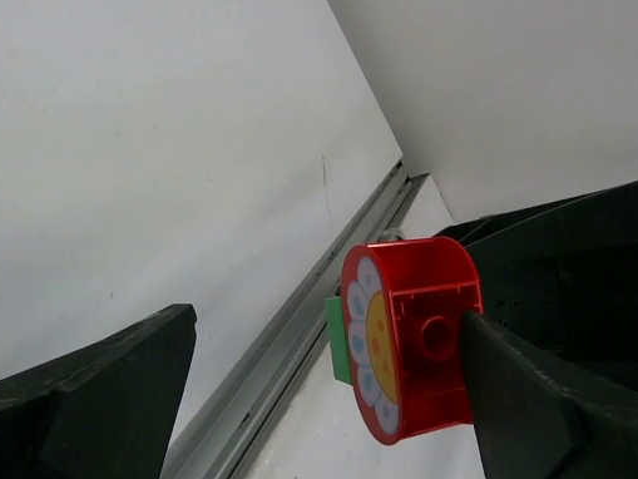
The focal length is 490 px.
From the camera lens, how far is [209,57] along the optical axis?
49.9 cm

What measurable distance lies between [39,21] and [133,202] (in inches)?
5.55

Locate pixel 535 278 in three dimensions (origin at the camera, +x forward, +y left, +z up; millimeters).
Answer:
(208, -94, -17)

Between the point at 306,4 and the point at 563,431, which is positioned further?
the point at 306,4

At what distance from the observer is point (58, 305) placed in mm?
320

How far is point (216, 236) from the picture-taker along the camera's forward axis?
0.44 m

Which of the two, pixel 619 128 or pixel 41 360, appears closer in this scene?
pixel 41 360

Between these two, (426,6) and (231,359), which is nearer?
(231,359)

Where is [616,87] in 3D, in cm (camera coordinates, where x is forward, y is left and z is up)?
(65.7, -40.5, 20.8)

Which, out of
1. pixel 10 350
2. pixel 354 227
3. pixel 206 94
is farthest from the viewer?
pixel 354 227

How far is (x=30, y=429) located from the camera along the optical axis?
74 millimetres

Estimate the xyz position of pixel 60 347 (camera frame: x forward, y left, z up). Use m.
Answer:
(0.313, 0.162, -0.068)

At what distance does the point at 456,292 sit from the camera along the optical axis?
142 mm

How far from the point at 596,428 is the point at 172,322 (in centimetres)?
10.3

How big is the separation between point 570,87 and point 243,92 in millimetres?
465

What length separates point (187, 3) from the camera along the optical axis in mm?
495

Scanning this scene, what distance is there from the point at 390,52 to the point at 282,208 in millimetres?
390

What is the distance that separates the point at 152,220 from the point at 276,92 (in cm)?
24.7

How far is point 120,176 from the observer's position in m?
0.38

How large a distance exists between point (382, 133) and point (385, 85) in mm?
96

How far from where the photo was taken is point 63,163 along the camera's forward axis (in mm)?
350

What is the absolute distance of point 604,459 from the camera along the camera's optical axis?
2.47 inches

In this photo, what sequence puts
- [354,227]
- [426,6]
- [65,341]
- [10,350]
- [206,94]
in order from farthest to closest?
[426,6] > [354,227] > [206,94] > [65,341] > [10,350]
